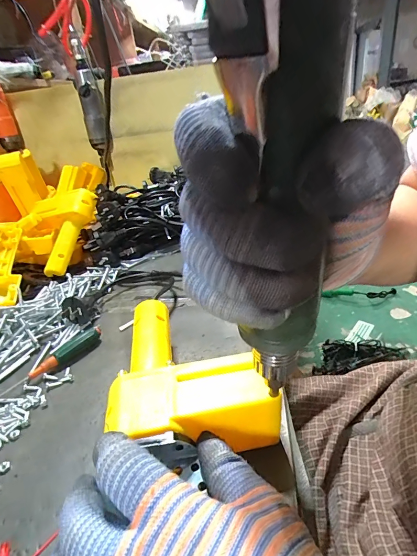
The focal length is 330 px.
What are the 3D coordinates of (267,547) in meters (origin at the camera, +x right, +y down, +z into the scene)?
(0.023, 0.103, 0.127)

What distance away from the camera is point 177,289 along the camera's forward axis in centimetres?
43.1

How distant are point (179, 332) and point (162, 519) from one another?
0.224 metres

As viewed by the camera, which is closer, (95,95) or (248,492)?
(248,492)

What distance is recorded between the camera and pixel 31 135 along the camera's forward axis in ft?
2.346

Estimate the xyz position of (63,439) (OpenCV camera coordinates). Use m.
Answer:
(-0.109, 0.121, 0.249)

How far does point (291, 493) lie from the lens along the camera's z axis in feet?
0.647

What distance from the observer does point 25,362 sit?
1.098 feet

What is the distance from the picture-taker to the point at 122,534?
0.132 metres

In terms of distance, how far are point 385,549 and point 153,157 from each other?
703mm

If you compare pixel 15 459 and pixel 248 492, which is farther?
pixel 15 459

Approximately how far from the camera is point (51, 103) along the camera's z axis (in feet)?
2.158

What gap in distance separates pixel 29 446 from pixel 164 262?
0.320 m

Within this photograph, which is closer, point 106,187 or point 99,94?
point 106,187

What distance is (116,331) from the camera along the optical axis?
0.362 m

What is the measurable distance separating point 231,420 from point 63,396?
168mm

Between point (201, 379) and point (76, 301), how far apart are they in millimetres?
207

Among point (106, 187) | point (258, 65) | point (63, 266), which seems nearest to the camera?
point (258, 65)

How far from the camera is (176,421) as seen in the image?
19.5 cm

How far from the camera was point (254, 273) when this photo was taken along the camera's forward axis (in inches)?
4.86

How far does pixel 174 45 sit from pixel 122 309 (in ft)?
1.685

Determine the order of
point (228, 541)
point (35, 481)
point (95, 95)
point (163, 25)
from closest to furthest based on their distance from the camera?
point (228, 541), point (35, 481), point (95, 95), point (163, 25)

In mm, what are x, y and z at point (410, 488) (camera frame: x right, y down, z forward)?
(152, 158, 249)
